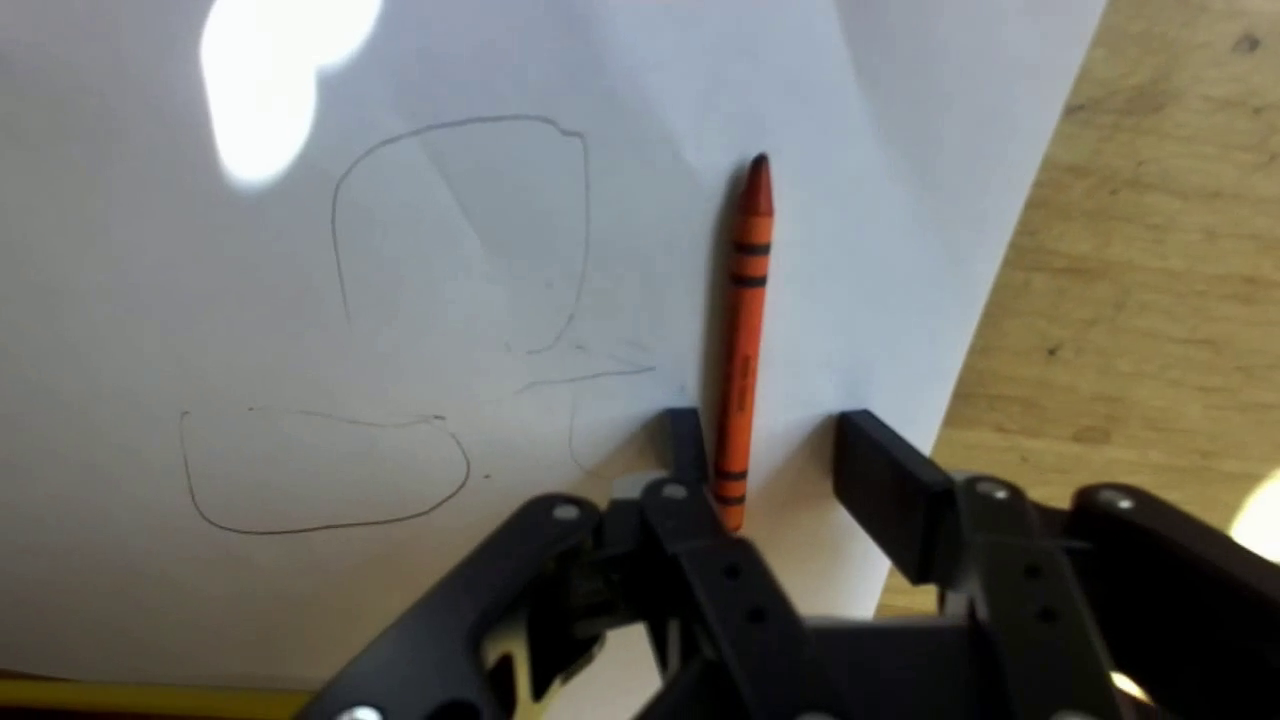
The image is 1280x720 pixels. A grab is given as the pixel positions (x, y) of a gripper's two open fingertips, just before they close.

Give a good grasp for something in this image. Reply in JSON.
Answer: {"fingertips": [[677, 332], [811, 338]]}

